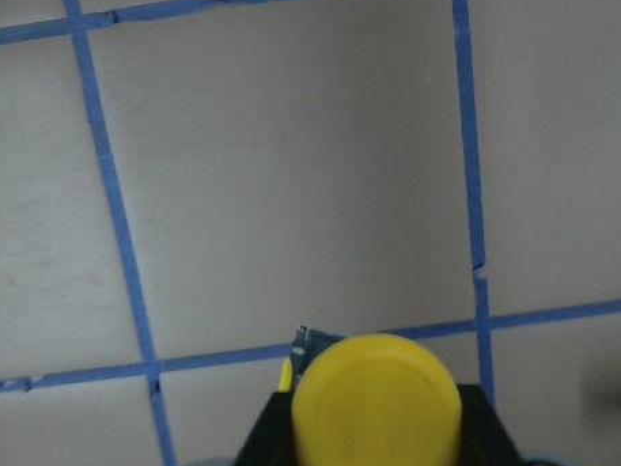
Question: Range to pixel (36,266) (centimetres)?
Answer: Approximately 44.5 centimetres.

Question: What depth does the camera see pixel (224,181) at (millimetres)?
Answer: About 423 millimetres.

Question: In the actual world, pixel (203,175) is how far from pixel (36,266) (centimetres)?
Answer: Straight line: 13.6 centimetres.

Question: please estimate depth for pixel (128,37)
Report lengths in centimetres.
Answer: Maybe 39.6 centimetres.

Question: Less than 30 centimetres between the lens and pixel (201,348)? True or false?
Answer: False.

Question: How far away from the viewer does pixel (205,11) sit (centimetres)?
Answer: I'd estimate 39.0 centimetres.

